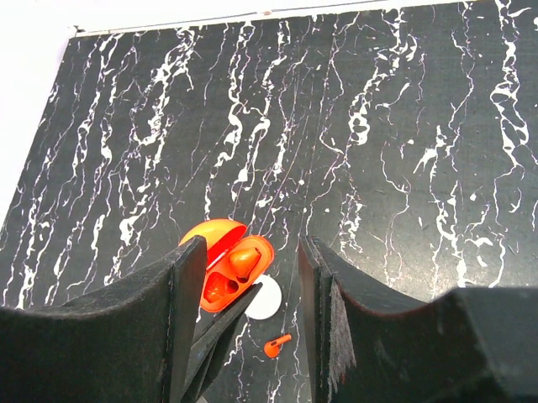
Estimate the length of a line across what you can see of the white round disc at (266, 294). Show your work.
Physical size ≈ 4.6 cm
Edges: (259, 319), (272, 279)
Apparent size = √((272 − 259)² + (319 − 279)²) = 42 px
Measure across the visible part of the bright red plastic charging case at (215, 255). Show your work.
Physical size ≈ 4.2 cm
Edges: (190, 230), (248, 287)
Apparent size = √((248 − 190)² + (287 − 230)²) = 81 px
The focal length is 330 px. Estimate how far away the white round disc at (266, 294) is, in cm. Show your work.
Depth = focal length × physical size ÷ apparent size = 330 × 4.6 ÷ 42 = 36.1 cm
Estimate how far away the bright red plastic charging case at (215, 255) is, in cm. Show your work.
Depth = focal length × physical size ÷ apparent size = 330 × 4.2 ÷ 81 = 17.1 cm
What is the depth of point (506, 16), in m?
0.390
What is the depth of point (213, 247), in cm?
16.5
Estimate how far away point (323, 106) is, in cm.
43.1
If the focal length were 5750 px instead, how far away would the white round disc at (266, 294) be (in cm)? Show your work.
Depth = focal length × physical size ÷ apparent size = 5750 × 4.6 ÷ 42 = 629.8 cm
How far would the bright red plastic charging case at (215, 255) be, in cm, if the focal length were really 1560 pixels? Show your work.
Depth = focal length × physical size ÷ apparent size = 1560 × 4.2 ÷ 81 = 80.9 cm
